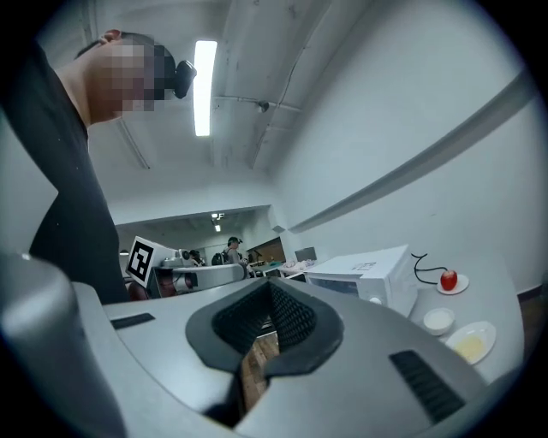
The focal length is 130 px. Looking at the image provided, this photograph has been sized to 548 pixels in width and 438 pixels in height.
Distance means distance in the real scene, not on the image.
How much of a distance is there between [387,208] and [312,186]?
3.672 feet

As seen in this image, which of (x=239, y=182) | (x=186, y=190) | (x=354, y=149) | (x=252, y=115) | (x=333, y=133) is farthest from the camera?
(x=239, y=182)

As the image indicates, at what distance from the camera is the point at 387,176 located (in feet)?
3.29

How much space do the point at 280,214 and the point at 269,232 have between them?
1.00 meters

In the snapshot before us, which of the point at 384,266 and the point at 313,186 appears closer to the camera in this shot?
the point at 384,266

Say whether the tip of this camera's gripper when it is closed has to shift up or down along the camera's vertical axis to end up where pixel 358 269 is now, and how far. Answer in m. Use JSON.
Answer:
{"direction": "down", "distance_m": 0.142}

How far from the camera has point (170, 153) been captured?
2.23 meters

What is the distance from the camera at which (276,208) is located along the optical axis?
3151 millimetres

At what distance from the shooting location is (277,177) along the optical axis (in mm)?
2950

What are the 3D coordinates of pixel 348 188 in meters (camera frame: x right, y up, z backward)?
(0.920, 0.328, -1.410)

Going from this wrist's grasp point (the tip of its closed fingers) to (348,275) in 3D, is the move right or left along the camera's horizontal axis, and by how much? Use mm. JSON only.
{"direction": "right", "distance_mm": 280}

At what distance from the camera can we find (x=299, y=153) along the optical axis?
2.10 metres

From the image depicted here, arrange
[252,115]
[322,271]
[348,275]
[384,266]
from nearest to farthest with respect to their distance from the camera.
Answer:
[384,266] < [348,275] < [322,271] < [252,115]

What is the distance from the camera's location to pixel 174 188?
2.39 meters

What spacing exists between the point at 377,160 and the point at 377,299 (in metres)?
1.31

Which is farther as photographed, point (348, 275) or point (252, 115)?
point (252, 115)

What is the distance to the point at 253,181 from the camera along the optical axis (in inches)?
124.03

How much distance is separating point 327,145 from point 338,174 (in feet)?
1.42

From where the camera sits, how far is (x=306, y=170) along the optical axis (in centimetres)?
203.9

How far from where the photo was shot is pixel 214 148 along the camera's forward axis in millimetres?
2290

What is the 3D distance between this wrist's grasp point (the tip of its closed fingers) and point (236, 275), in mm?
78

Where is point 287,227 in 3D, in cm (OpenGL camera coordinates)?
(36.1, -26.6, -299.0)

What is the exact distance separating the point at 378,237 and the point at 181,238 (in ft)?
20.20

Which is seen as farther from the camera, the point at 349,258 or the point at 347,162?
the point at 347,162

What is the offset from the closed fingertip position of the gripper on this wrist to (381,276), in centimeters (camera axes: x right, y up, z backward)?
(30.5, -11.3, -16.3)

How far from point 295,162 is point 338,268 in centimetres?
210.1

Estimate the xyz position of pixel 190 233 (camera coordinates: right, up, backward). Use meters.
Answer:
(-3.428, -0.771, -4.909)
